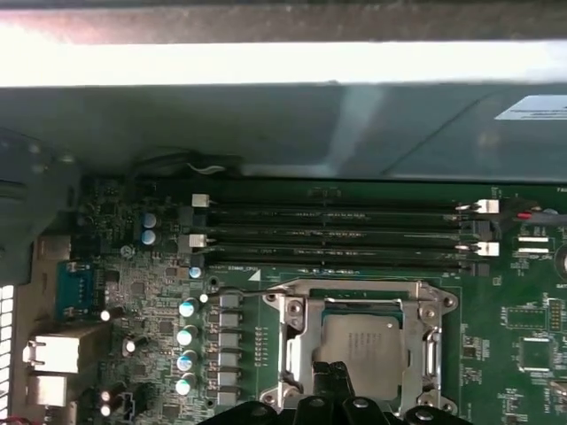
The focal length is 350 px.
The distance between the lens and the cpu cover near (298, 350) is 18 centimeters.
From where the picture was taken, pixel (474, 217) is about 17 centimeters away.
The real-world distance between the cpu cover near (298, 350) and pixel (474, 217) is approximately 11 centimeters.
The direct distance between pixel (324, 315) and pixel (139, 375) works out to 11 centimeters.
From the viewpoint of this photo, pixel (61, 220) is 18 centimeters away.
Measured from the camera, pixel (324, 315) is 18 centimeters away.
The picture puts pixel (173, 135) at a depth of 13 centimeters.
